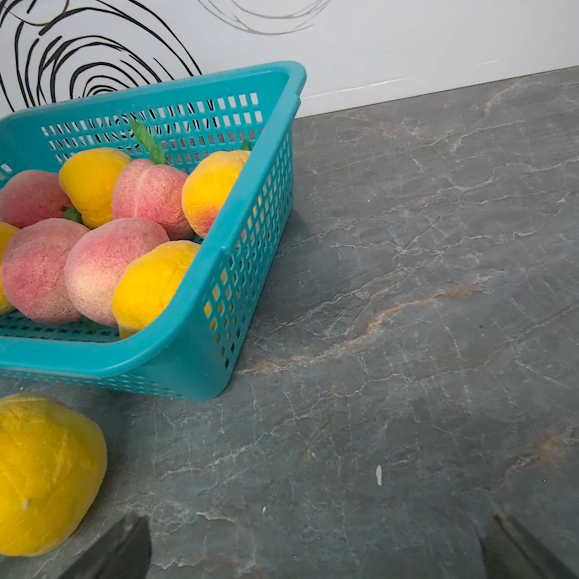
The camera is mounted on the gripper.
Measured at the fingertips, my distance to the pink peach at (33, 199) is 39.1 centimetres.
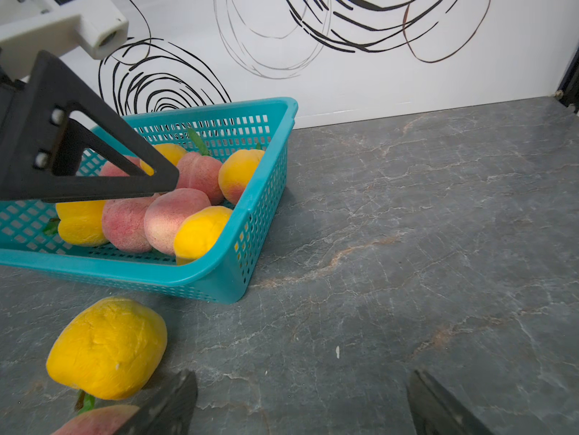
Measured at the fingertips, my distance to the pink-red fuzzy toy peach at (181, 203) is 23.4 centimetres.
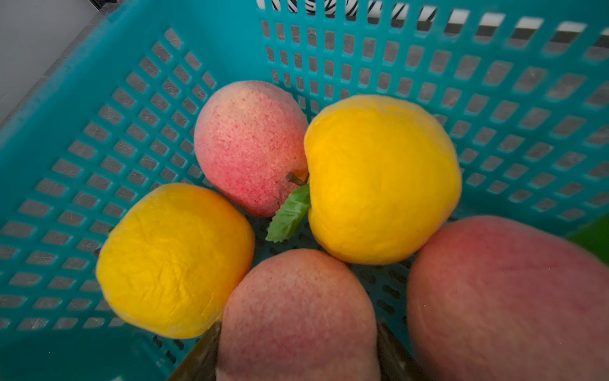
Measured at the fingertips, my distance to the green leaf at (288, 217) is 4.1 centimetres.
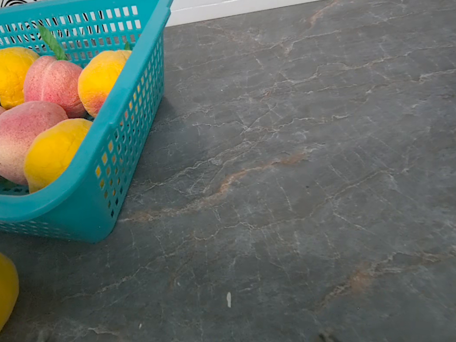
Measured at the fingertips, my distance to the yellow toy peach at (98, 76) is 24.1 centimetres.
